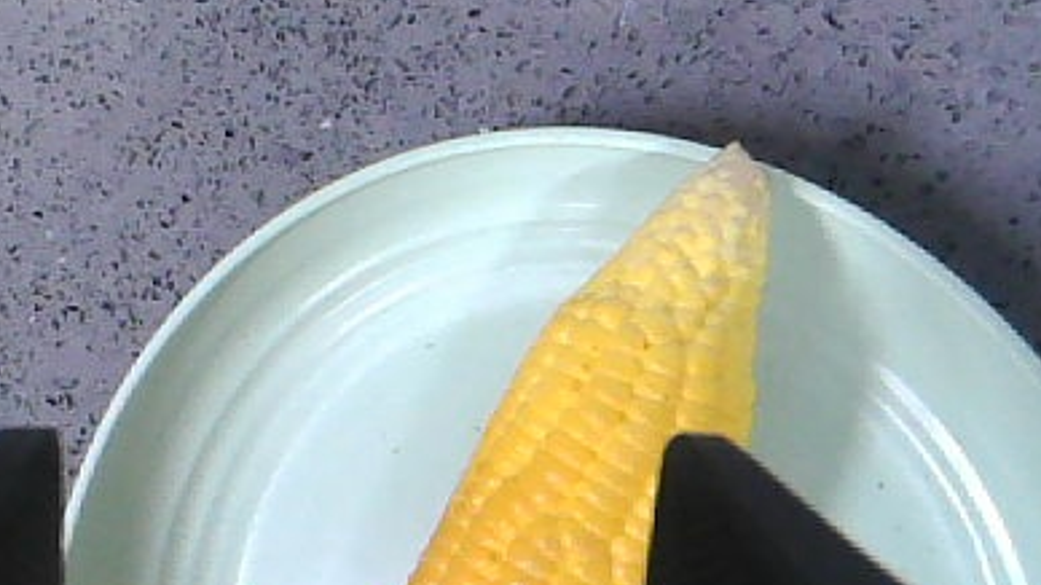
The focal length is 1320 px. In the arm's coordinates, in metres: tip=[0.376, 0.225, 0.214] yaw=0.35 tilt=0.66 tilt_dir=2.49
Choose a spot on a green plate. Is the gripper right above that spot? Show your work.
Green plate: pixel (285, 441)
Where the gripper would land: (582, 500)
Offset right in the picture ≈ -0.067 m
Offset up in the picture ≈ 0.007 m
Picture right, in the arm's axes = (cos(yaw), sin(yaw)) = (cos(0.35), sin(0.35)) = (0.939, 0.343)
Picture up, in the arm's axes = (-sin(yaw), cos(yaw)) = (-0.343, 0.939)
Move = offset right × picture right + offset up × picture up = -0.067 × (0.939, 0.343) + 0.007 × (-0.343, 0.939) = (-0.065, -0.016) m
Goal = tip + move = (0.376, 0.225) + (-0.065, -0.016) = (0.311, 0.209) m
Distance to move = √((-0.065)² + (-0.016)²) = 0.067 m
Lined up (within 0.02 m)? 0.067 ≥ 0.02, so no
